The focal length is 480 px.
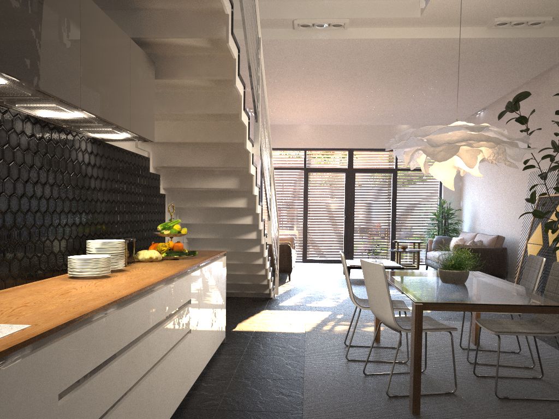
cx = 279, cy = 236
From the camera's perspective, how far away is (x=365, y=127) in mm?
12008

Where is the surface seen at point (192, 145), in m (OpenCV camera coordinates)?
(-0.73, -0.76, 4.09)

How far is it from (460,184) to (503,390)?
364 inches

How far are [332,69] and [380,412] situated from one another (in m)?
5.52

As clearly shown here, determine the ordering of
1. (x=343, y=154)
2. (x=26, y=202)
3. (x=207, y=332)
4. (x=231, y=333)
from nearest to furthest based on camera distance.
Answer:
1. (x=26, y=202)
2. (x=207, y=332)
3. (x=231, y=333)
4. (x=343, y=154)

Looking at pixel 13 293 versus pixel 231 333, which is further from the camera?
pixel 231 333

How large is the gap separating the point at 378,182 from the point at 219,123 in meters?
8.88

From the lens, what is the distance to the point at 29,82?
1780 millimetres

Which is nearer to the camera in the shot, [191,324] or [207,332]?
[191,324]

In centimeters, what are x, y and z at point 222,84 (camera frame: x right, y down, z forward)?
(-40, -107, 339)

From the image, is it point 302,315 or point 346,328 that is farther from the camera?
point 302,315

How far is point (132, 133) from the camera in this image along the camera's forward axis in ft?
9.45

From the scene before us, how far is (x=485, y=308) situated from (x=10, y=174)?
275 centimetres

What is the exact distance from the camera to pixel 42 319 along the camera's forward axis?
1.60 metres

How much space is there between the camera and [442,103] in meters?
9.37

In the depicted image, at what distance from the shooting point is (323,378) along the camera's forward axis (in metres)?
3.65

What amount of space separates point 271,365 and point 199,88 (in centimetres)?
225

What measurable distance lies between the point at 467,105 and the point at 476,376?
7.09 m

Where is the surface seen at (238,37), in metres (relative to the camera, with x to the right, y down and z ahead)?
(-0.51, -2.48, 6.05)

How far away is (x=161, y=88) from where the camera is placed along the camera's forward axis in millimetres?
3522

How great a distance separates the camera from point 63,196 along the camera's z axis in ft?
8.90

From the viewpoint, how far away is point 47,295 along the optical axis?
2.06m

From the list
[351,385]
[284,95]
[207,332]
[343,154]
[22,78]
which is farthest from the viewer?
[343,154]
